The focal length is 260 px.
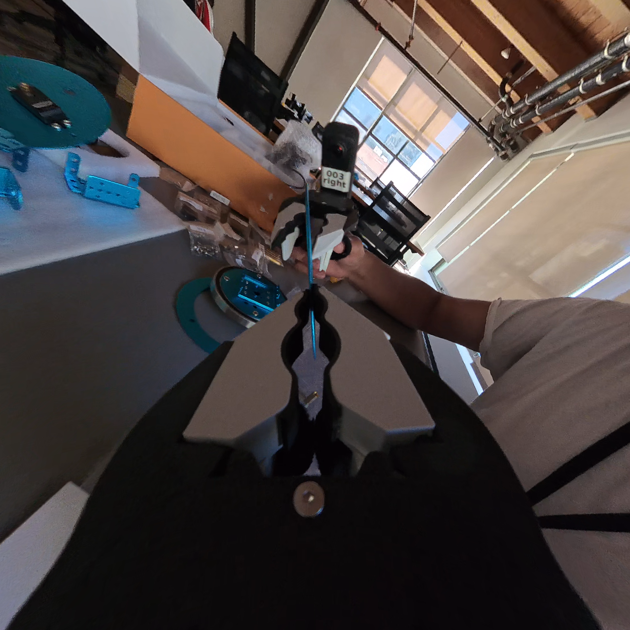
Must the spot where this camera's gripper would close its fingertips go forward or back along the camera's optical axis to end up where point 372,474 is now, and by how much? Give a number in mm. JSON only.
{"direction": "back", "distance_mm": 96}

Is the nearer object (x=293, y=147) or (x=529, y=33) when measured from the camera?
(x=293, y=147)

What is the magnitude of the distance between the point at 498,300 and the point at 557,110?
529.5 centimetres

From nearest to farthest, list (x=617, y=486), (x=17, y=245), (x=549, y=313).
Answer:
1. (x=17, y=245)
2. (x=617, y=486)
3. (x=549, y=313)

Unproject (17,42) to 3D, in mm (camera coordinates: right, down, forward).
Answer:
(-2148, -1971, 1909)

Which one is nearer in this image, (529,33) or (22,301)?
(22,301)

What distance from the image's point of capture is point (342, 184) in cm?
35.9

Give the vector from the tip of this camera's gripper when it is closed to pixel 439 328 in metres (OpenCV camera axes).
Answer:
(0.259, 0.043, 0.397)

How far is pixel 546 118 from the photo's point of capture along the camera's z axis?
3.671 m

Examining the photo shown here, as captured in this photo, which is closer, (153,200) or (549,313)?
(153,200)

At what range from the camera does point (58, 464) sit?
128mm

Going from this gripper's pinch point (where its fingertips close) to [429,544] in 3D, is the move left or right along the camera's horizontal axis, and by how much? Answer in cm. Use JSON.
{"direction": "right", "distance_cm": 1.9}

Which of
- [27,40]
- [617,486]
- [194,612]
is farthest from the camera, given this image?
[27,40]

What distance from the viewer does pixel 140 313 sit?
0.211 m

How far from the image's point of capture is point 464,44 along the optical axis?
4132 mm

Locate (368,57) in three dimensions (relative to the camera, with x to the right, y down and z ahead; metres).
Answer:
(1.003, -4.840, 4.970)

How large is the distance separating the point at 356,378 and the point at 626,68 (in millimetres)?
4182

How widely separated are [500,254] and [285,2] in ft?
19.310

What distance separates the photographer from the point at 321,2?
4665mm

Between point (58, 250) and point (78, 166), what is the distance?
0.113m

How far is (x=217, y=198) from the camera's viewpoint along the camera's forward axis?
0.430m

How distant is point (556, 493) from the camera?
0.298 m

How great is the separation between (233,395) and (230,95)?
2560 mm

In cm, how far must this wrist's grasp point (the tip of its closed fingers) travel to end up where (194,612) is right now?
12.9

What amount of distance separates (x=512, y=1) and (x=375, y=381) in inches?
210.88

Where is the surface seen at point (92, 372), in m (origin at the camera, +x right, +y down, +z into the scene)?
(-0.137, 0.036, 0.162)

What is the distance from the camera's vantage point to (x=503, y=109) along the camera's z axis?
461.9 centimetres
